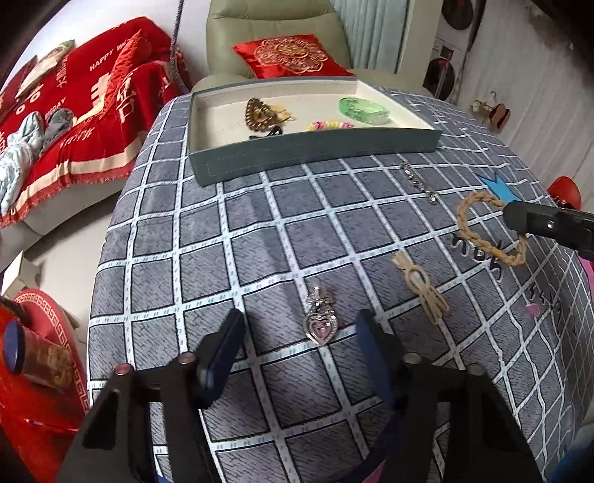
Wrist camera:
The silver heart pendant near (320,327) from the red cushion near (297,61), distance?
About 98.5 centimeters.
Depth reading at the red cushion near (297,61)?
That's 67.7 centimeters.
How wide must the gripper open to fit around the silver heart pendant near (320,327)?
1.8 centimeters
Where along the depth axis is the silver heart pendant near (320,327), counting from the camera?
I'd estimate 12.3 centimeters.
